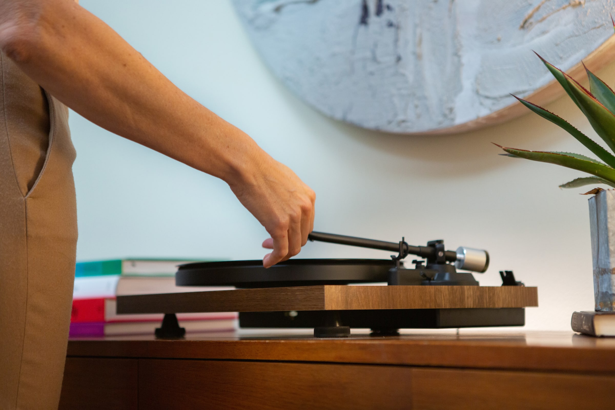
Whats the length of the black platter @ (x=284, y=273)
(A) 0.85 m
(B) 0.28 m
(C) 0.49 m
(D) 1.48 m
B
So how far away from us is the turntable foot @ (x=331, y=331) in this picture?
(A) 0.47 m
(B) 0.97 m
B
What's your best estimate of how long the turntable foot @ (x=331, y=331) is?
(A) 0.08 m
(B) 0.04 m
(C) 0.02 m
B
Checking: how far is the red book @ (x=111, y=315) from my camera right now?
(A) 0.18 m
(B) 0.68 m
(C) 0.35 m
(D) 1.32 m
D
